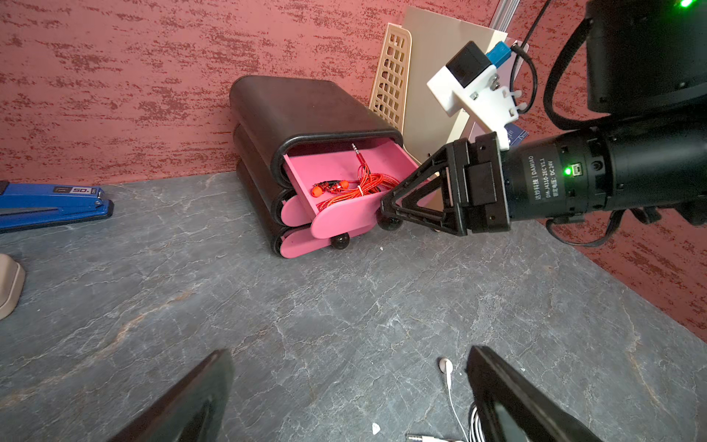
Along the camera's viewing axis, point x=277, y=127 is 0.28 meters out.
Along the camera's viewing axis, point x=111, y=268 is 0.31 meters out.
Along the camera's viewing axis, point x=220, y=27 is 0.39 meters out.
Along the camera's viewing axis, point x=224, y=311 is 0.30 meters out.
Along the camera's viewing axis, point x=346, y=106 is 0.36 meters out.
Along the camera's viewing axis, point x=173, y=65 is 0.39 meters out.
